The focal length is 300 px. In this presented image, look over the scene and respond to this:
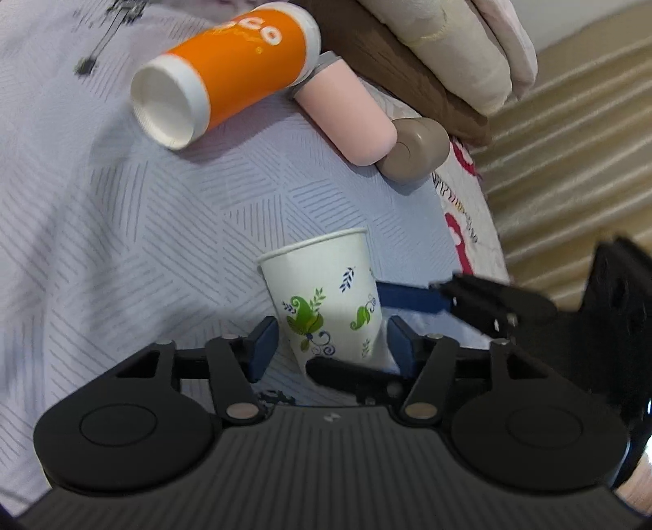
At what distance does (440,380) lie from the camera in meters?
0.072

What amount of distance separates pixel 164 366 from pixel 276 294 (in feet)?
0.270

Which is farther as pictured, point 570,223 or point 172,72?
point 570,223

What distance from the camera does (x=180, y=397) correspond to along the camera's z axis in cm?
6.0

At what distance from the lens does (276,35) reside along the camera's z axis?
169 millimetres

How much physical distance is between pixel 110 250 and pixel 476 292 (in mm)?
229

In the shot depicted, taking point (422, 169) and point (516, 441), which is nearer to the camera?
point (516, 441)

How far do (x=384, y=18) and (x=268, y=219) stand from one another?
0.405 metres

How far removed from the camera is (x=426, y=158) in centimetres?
30.7

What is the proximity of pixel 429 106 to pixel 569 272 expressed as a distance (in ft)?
2.226

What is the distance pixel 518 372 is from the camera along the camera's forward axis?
0.255 ft

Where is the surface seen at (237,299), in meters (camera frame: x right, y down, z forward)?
(-0.053, 0.028, 0.169)

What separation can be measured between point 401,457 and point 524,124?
50.50 inches

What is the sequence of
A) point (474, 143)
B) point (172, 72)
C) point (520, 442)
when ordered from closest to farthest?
point (520, 442) → point (172, 72) → point (474, 143)

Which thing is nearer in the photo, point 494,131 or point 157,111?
point 157,111

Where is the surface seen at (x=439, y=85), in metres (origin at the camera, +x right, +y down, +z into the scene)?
(0.229, -0.347, 0.537)

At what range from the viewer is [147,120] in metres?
0.154

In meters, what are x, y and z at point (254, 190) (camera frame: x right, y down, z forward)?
(-0.053, -0.043, 0.208)

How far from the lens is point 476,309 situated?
173 millimetres

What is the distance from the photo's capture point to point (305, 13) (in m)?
0.188

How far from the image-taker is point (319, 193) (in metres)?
0.255

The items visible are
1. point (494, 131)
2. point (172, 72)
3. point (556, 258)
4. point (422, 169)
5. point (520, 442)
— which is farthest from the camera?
point (494, 131)

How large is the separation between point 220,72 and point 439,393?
0.181 metres
